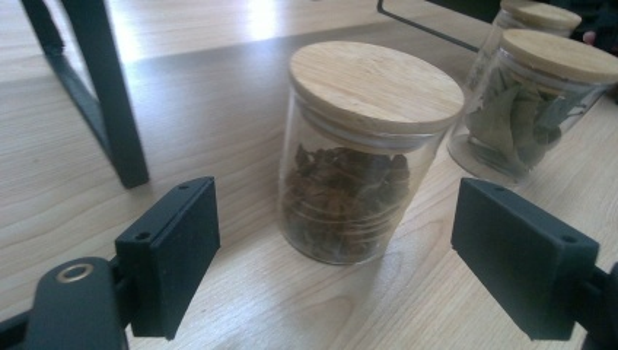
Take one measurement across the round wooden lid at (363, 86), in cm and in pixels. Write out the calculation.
Actual span ≈ 6.2 cm
Endpoints: (291, 71), (459, 108)
Span in pixels = √((459 − 291)² + (108 − 71)²) = 172 px
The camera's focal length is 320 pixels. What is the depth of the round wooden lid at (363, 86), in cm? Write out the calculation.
Distance from the camera = focal length × actual span / span in pixels = 320 × 6.2 / 172 = 11.5 cm
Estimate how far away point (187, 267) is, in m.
0.077
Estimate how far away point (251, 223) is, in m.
0.169
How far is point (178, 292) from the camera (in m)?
0.072
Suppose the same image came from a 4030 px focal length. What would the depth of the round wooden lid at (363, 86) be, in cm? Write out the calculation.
Distance from the camera = focal length × actual span / span in pixels = 4030 × 6.2 / 172 = 145.3 cm
